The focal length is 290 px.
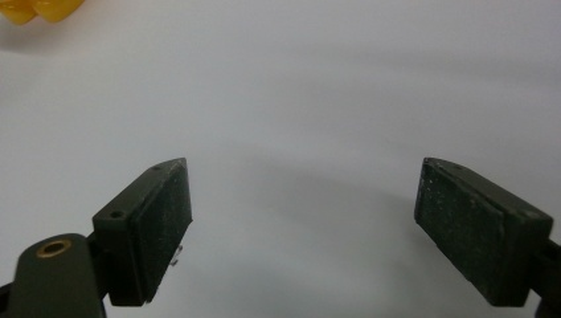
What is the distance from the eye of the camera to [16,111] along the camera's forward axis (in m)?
0.202

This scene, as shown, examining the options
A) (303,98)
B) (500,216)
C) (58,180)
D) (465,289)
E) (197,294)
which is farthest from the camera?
(58,180)

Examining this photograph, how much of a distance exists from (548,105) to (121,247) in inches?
6.19

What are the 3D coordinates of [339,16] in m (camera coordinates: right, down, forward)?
(0.033, -0.079, 0.157)

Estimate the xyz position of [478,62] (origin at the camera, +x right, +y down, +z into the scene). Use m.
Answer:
(0.089, -0.043, 0.127)

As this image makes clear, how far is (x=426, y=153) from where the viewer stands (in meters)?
0.118

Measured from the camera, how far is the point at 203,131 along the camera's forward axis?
0.151 meters

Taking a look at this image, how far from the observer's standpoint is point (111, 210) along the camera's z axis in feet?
0.220

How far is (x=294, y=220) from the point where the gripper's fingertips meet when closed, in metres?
0.020

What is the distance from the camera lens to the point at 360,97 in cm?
13.5

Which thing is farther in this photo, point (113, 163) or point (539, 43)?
point (113, 163)

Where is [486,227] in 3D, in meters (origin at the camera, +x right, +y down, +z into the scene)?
(0.049, 0.016, 0.068)

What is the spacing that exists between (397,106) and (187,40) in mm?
134

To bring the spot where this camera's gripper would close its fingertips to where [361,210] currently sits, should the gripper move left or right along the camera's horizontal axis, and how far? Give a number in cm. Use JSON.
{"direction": "right", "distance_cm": 2.4}

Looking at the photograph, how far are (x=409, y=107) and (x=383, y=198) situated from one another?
0.043 metres

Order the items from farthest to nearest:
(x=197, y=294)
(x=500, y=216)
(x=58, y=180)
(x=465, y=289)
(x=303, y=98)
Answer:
1. (x=58, y=180)
2. (x=303, y=98)
3. (x=197, y=294)
4. (x=465, y=289)
5. (x=500, y=216)

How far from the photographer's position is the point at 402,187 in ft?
0.379

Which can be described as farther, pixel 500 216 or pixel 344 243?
pixel 344 243

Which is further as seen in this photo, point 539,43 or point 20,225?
point 20,225

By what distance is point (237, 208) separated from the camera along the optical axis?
0.425 feet

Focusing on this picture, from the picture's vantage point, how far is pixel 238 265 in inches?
4.72

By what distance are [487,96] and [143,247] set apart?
0.459ft

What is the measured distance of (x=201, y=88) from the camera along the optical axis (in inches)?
6.43

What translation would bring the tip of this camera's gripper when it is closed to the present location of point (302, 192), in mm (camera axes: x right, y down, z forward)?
(1, 6, 13)

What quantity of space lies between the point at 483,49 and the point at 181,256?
165mm

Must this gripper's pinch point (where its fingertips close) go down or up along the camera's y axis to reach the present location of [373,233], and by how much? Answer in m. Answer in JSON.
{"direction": "down", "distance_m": 0.021}

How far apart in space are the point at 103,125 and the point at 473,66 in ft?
0.654
